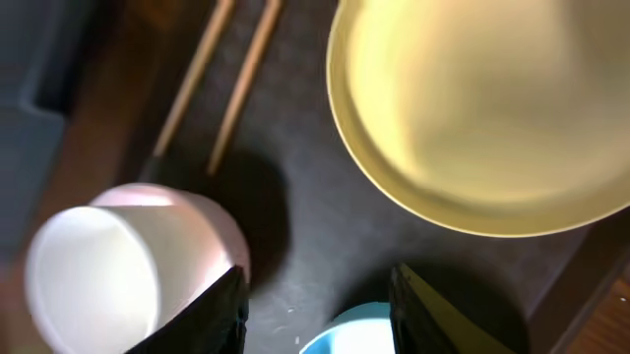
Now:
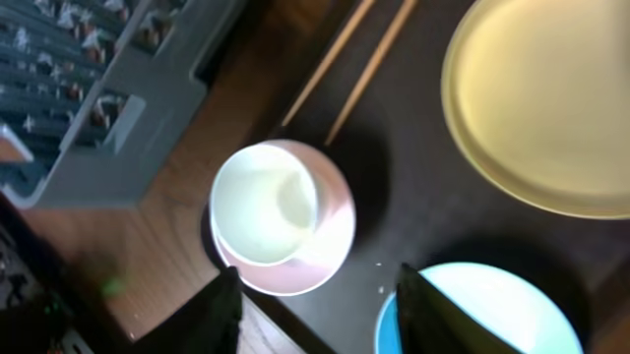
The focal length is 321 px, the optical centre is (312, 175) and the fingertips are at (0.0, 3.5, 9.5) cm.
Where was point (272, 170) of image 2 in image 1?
[111, 236]
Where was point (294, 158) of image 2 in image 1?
[126, 225]
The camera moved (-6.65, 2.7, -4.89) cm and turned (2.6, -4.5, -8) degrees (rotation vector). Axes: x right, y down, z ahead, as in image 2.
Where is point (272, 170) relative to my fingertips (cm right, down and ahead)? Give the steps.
Same point in image 1: (111, 236)
Lens distortion: small
With the camera's turn undone = (111, 236) rotated by (-2.6, 4.5, 8) degrees = (136, 222)
Parallax in x = 136 - 272 = -136 px
Pixels from centre = 136 - 312 = -176 px
Depth = (focal length × move right - pixels from centre × move ahead) / parallax = (321 × (-6.65) - (-176) × (-4.89)) / (-136) = (-2134.65 - 860.64) / (-136) = -2995.29 / (-136) = 22.0 cm
Right of the camera = (x - centre x) × depth / focal length = (272 - 312) × 22.0 / 321 = -2.7 cm
Down from the camera = (y - centre y) × depth / focal length = (170 - 175) × 22.0 / 321 = -0.3 cm
From the fingertips = (right, down, depth) - fingertips = (-2.7, -0.3, 22.0) - (0.0, 3.5, 9.5) = (-2.7, -3.8, 12.5) cm
Between the fingers? no
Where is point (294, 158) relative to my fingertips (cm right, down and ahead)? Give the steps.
Same point in image 1: (126, 225)
Lens distortion: small
With the camera's turn undone = (126, 225) rotated by (-2.6, 4.5, 8) degrees = (151, 214)
Parallax in x = 151 - 294 = -143 px
Pixels from centre = 151 - 312 = -161 px
Depth = (focal length × move right - pixels from centre × move ahead) / parallax = (321 × (-6.65) - (-161) × (-4.89)) / (-143) = (-2134.65 - 787.29) / (-143) = -2921.94 / (-143) = 20.4 cm
Right of the camera = (x - centre x) × depth / focal length = (294 - 312) × 20.4 / 321 = -1.1 cm
Down from the camera = (y - centre y) × depth / focal length = (158 - 175) × 20.4 / 321 = -1.1 cm
From the fingertips = (right, down, depth) - fingertips = (-1.1, -1.1, 20.4) - (0.0, 3.5, 9.5) = (-1.1, -4.6, 10.9) cm
Between the fingers? no
